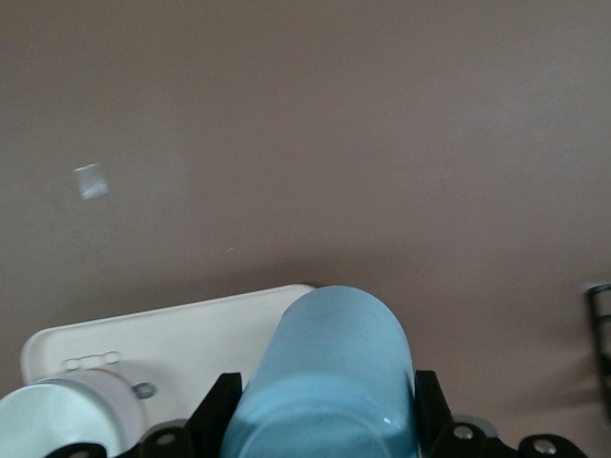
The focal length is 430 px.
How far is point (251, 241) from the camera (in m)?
0.395
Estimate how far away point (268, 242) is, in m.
0.394
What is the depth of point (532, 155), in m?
0.373
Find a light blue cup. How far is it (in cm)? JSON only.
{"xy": [324, 416], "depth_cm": 11.7}
